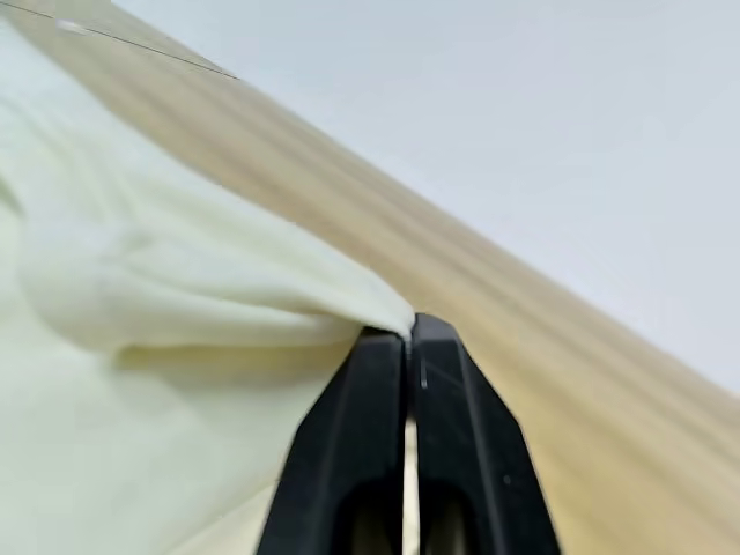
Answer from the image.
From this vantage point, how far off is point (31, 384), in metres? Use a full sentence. The camera sees point (31, 384) at a depth of 0.195 metres.
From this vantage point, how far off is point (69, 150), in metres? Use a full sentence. The camera sees point (69, 150) at a depth of 0.241 metres.
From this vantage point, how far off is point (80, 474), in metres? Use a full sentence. The camera sees point (80, 474) at a depth of 0.190 metres.
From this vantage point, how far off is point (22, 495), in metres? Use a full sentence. The camera sees point (22, 495) at a depth of 0.172 metres.
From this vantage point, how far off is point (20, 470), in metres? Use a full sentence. The camera sees point (20, 470) at a depth of 0.181 metres.
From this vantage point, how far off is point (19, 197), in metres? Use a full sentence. The camera sees point (19, 197) at a depth of 0.223 metres.
